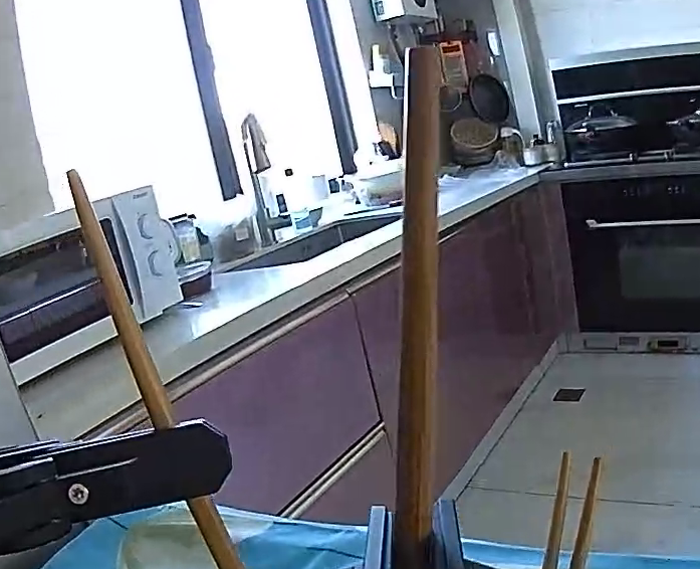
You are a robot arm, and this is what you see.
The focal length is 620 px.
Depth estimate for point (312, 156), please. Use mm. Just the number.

2374

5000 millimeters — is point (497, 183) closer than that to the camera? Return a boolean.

True

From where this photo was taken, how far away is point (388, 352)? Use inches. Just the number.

54.8

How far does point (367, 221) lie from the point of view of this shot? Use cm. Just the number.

189.2

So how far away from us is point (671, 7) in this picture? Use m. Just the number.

2.278

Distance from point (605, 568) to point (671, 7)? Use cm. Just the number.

270.5

